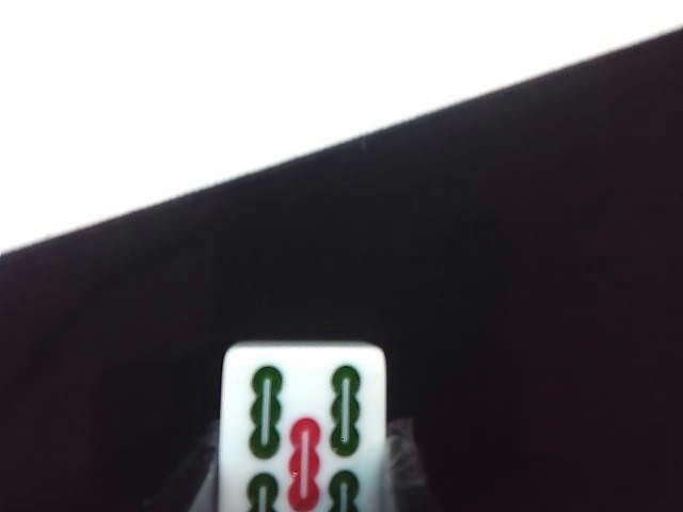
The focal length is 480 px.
Tell me how far into the scene point (37, 228) sits, measured from the camera.
a. 11.6cm
b. 5.1cm
c. 7.7cm
a.
Now determine: point (66, 86) or point (368, 394), which is farther from the camera?
a. point (66, 86)
b. point (368, 394)
a.
What depth would a depth sensor at the camera report for point (235, 414)?
a. 15.4cm
b. 9.3cm
c. 25.5cm
b.
What's the z-distance of point (195, 38) from the camera?
a. 12.6cm
b. 2.6cm
c. 27.3cm
d. 5.8cm
a.
What's the camera's distance to point (636, 114)?
a. 33.0cm
b. 14.0cm
c. 21.5cm
b.
Point (37, 228) from point (368, 394), distance?
a. 8.7cm
b. 33.1cm
c. 17.0cm
a.
how far away is point (441, 111) from the camera in this shot
a. 5.7cm
b. 8.7cm
c. 13.2cm
c.
Measure point (636, 114) to point (195, 38), straight line.
a. 22.7cm
b. 12.4cm
b.
